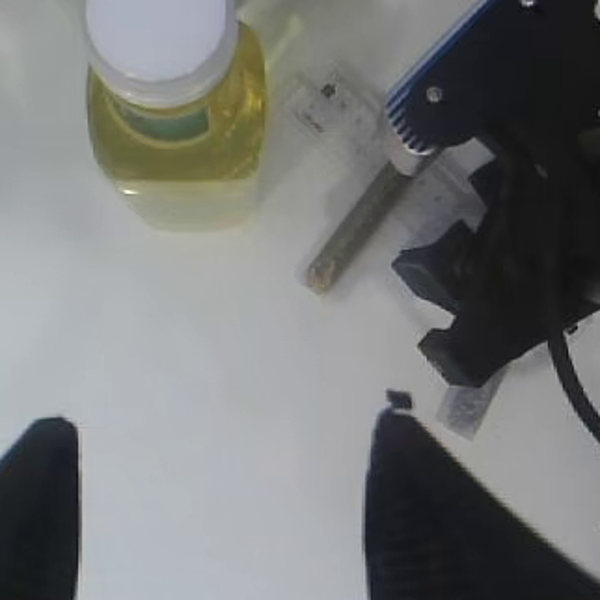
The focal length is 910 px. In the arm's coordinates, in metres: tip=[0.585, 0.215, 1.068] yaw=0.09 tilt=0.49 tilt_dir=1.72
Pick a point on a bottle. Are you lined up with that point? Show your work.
Bottle: at (177, 73)
Spot straight below the gripper: (233, 388)
Error right in the image ≈ -0.014 m
Error up in the image ≈ 0.087 m
Image right, in the arm's axes = (cos(yaw), sin(yaw)) = (cos(0.09), sin(0.09)) = (0.996, 0.090)
Image up, in the arm's axes = (-sin(yaw), cos(yaw)) = (-0.090, 0.996)
Move = error right × image right + error up × image up = -0.014 × (0.996, 0.090) + 0.087 × (-0.090, 0.996) = (-0.022, 0.085) m
Goal = tip + move = (0.585, 0.215) + (-0.022, 0.085) = (0.563, 0.300) m
Length of the move = √((-0.022)² + 0.085²) = 0.088 m
Lined up (within 0.02 m)? 0.088 ≥ 0.02, so no
